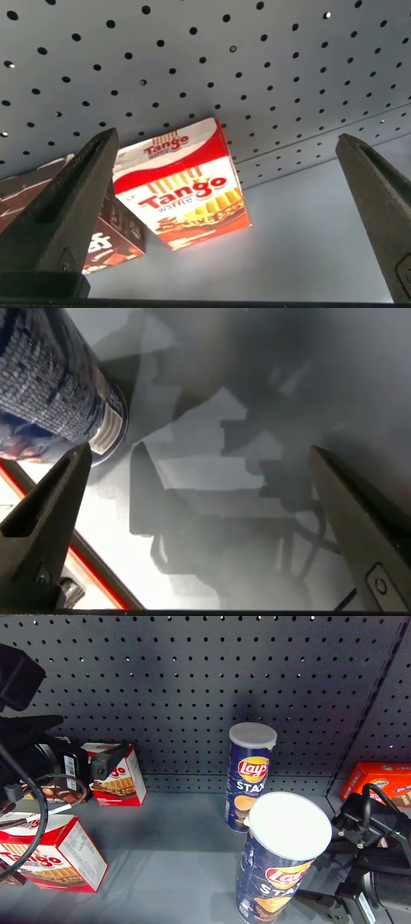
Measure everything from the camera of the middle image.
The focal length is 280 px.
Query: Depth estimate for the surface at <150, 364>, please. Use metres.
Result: 0.199 metres.
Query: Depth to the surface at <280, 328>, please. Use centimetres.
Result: 19.8 centimetres.
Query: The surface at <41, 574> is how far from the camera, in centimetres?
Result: 7.3 centimetres.
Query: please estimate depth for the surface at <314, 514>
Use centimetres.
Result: 18.9 centimetres.
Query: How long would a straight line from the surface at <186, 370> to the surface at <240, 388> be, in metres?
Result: 0.041 metres.
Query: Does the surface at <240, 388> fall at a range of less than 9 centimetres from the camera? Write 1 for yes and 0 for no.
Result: 0
